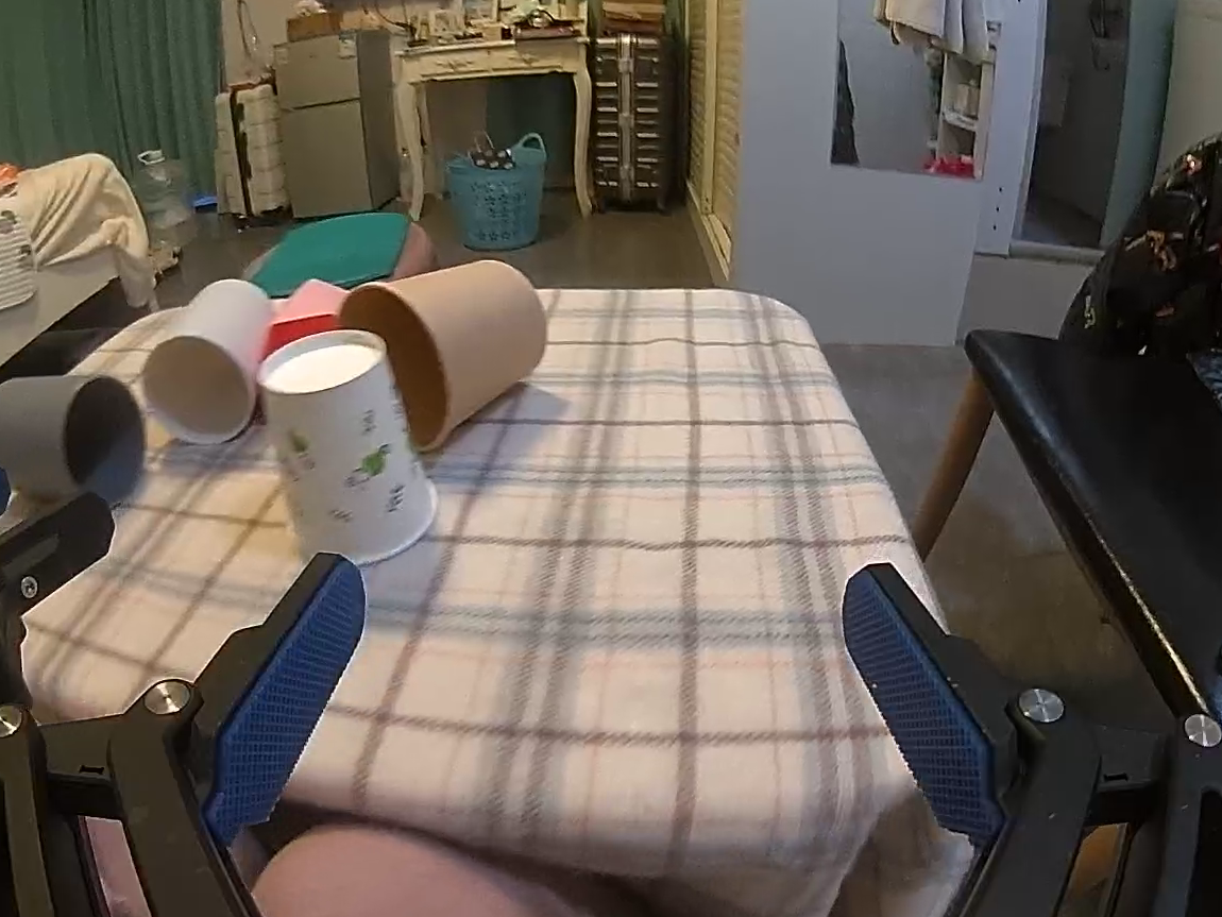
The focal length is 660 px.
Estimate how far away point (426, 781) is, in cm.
17.0
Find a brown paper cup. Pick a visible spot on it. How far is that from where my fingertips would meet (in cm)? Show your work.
Where the fingertips would meet: at (612, 563), depth ≈ 12.9 cm
Brown paper cup: at (461, 333), depth ≈ 30.0 cm
Ahead = object depth - fingertip depth = 30.0 - 12.9 = 17.1 cm
Right of the fingertips ≈ -6.9 cm
Down from the fingertips ≈ -5.9 cm
Total distance = sqrt(ahead^2 + right^2 + down^2) = sqrt(17.1^2 + (-6.9)^2 + (-5.9)^2) = 19.4 cm
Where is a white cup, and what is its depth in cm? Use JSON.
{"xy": [361, 495], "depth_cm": 24.3}
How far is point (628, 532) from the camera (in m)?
0.272
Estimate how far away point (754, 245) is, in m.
1.413
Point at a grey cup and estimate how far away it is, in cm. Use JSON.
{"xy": [89, 428], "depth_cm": 29.3}
